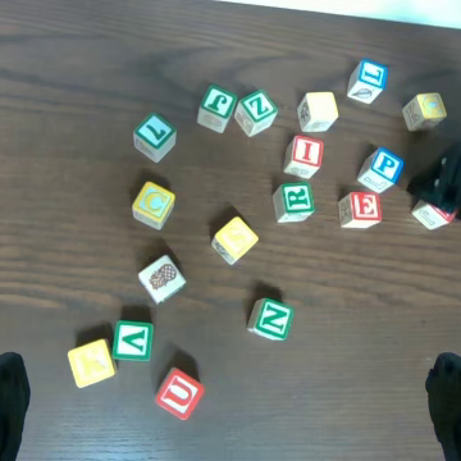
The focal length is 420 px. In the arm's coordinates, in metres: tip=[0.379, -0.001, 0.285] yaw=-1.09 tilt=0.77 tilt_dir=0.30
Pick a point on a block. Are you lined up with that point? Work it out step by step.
Block: at (88, 357)
Where the gripper would land if it went straight down: (165, 362)
Offset right in the picture ≈ -0.063 m
Offset up in the picture ≈ 0.003 m
Picture right, in the arm's axes = (cos(yaw), sin(yaw)) = (cos(-1.09), sin(-1.09)) = (0.462, -0.887)
Picture up, in the arm's axes = (-sin(yaw), cos(yaw)) = (0.887, 0.462)
Move = offset right · picture right + offset up · picture up = -0.063 · (0.462, -0.887) + 0.003 · (0.887, 0.462) = (-0.026, 0.057) m
Target = tip + move = (0.379, -0.001) + (-0.026, 0.057) = (0.353, 0.056) m
Distance to move = √((-0.026)² + 0.057²) = 0.063 m
Lined up (within 0.02 m)? 0.063 ≥ 0.02, so no
